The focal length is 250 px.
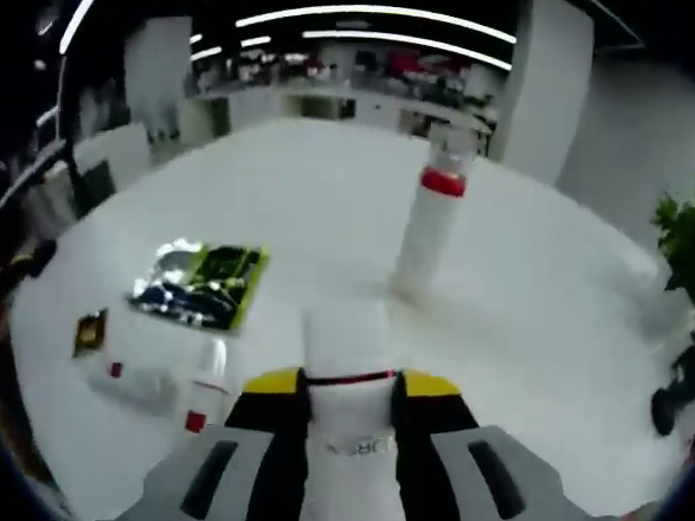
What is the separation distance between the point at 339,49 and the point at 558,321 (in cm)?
536.6

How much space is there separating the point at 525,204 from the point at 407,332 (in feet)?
1.706

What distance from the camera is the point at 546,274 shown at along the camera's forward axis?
0.309 m

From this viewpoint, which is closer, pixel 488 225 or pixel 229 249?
pixel 229 249

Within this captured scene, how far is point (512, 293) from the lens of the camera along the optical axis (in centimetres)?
27.4

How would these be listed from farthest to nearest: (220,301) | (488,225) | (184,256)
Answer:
(488,225), (184,256), (220,301)

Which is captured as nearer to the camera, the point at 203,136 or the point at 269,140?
the point at 269,140

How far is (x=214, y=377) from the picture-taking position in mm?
150

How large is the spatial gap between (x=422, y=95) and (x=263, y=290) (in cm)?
429.4

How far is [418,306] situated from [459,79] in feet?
17.232

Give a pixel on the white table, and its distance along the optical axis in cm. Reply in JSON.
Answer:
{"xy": [545, 335], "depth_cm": 22.3}

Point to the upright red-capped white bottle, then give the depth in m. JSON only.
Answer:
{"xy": [432, 227], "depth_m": 0.195}

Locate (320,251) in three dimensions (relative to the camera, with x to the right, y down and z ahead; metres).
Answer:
(-0.033, -0.011, 0.300)

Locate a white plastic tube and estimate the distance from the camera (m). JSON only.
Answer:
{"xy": [349, 370], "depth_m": 0.090}

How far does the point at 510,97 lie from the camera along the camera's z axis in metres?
1.743

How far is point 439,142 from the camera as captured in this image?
166 millimetres

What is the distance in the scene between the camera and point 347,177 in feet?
1.535

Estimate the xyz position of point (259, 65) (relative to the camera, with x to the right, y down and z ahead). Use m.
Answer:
(-1.556, -3.407, 3.230)

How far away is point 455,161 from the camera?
16.7 cm

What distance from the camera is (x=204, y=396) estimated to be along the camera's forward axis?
0.438 ft
